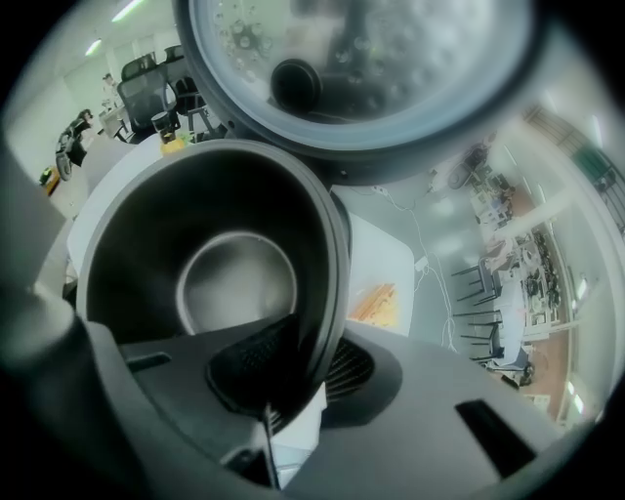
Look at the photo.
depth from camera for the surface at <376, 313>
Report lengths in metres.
0.25 m.

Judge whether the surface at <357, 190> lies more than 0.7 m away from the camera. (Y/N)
Y.

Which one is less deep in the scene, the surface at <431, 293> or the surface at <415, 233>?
The surface at <431, 293>.

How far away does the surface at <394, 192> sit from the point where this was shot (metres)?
1.73 m.

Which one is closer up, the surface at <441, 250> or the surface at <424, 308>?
The surface at <424, 308>.

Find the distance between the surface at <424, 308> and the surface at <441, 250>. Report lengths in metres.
0.91 m.

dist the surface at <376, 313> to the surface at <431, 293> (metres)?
1.63 m.

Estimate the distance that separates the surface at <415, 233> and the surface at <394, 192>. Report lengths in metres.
0.60 m.

